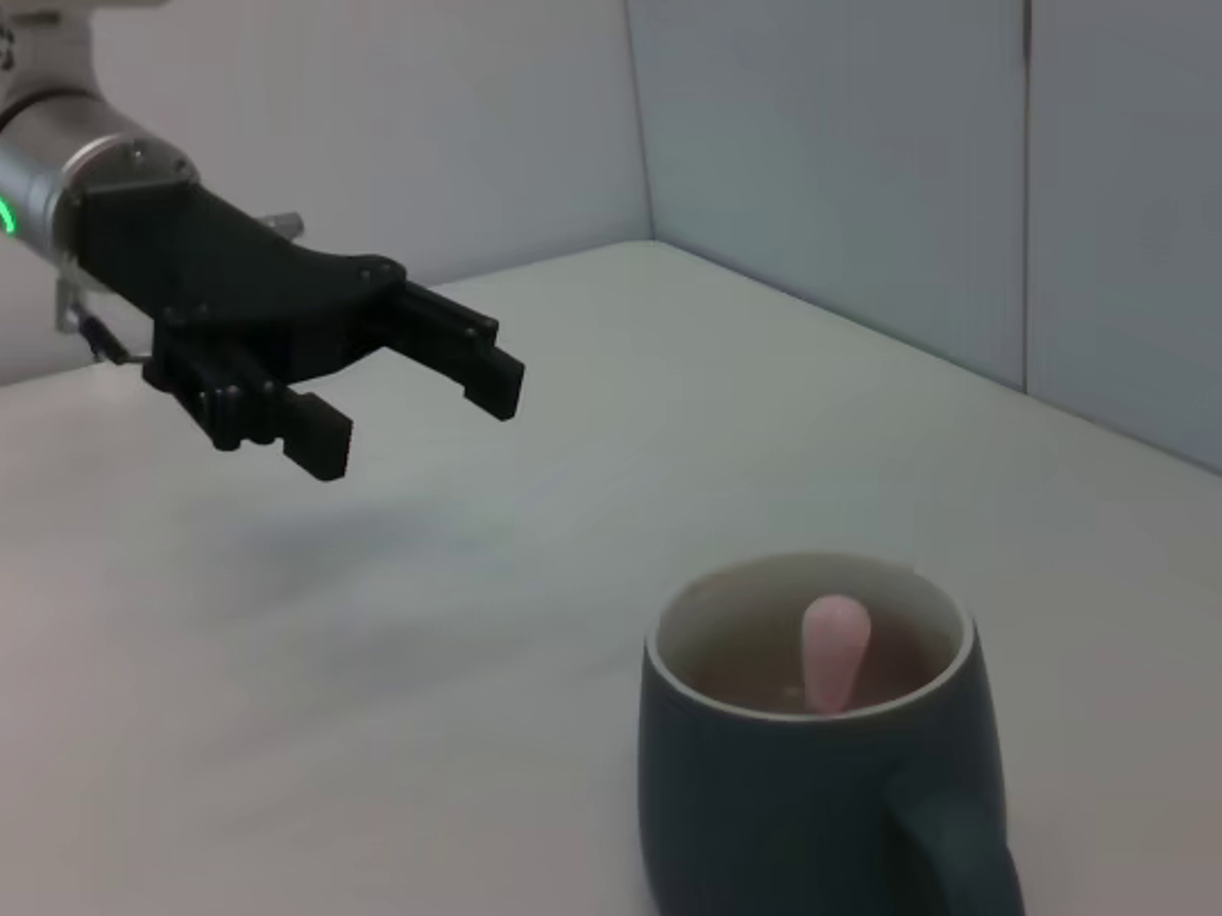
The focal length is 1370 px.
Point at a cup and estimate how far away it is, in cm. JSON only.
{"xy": [810, 801], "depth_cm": 30.5}
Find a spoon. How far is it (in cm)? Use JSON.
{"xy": [835, 645], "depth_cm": 34.7}
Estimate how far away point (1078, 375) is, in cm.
63.7
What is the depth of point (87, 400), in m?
0.782
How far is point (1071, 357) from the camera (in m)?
0.639
